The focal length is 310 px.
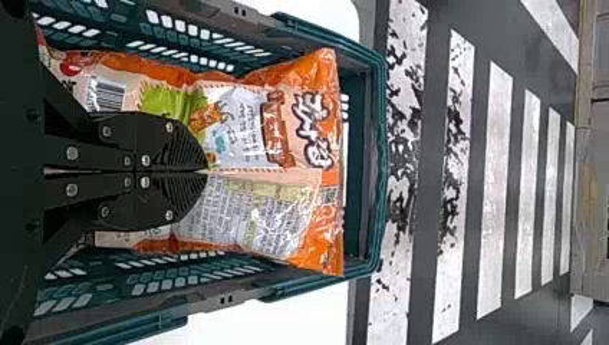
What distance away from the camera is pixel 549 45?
3.836 metres

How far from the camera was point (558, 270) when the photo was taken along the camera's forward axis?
435.0cm

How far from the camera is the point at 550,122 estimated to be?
3941mm

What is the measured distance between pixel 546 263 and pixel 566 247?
1.028m

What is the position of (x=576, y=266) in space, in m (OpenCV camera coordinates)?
(4.318, 1.520, 4.899)

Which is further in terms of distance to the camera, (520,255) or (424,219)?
(520,255)

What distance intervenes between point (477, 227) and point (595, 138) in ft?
14.931

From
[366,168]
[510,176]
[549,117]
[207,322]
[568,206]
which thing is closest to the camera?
[366,168]

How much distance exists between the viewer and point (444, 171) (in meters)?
2.222

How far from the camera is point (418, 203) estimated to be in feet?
6.610

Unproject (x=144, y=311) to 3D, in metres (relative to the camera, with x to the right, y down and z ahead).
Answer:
(-0.091, 0.080, 0.176)

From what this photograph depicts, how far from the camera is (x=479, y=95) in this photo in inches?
100.84

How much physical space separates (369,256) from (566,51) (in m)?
5.729

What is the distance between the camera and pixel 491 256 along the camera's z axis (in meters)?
2.814

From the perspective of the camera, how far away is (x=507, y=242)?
3067 mm

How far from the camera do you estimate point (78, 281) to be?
22.1cm

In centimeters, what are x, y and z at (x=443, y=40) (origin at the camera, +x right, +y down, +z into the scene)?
(97.1, -91.3, 217.0)

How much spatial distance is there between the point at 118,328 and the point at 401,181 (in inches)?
72.87

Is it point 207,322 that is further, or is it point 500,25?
point 500,25

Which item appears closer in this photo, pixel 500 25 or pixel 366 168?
pixel 366 168

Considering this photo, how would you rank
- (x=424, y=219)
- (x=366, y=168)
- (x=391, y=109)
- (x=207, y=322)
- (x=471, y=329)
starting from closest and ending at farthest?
(x=366, y=168) → (x=207, y=322) → (x=391, y=109) → (x=424, y=219) → (x=471, y=329)

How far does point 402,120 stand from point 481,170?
121.3cm

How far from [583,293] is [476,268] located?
3714mm
